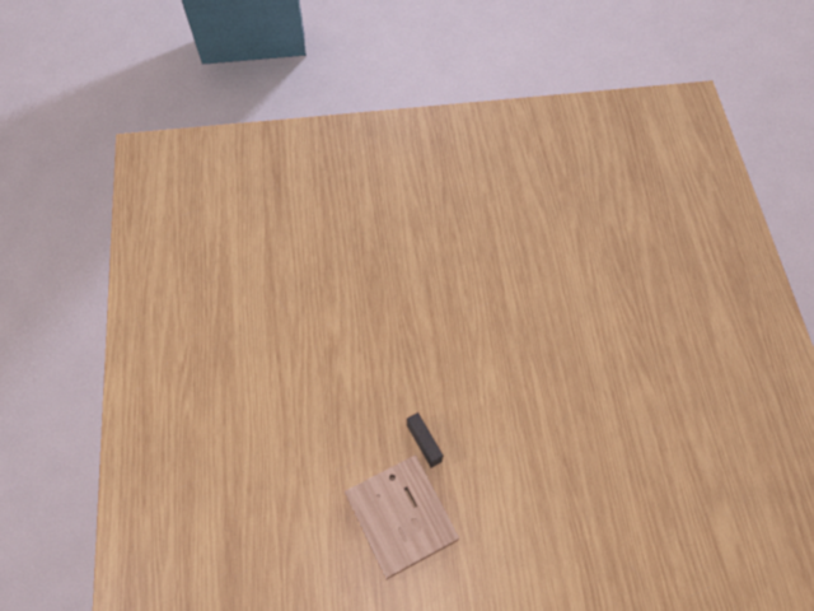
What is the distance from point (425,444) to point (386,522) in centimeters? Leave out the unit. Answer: 9.5
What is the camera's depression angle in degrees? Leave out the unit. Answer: 65
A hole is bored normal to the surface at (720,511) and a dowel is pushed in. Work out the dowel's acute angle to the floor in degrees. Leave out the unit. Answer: 90
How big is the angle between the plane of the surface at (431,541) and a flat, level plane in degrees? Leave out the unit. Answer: 0
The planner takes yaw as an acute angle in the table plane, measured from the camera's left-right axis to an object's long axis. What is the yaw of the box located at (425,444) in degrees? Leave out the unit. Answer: 61
